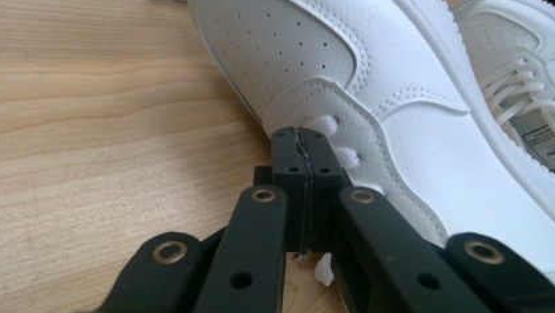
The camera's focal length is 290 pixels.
| depth reading for the surface at 529,12 | 29 centimeters |
| sensor-to-surface at 405,55 distance | 12 centimeters |
| farthest of the surface at 332,169 and the surface at 356,135 | the surface at 356,135 |
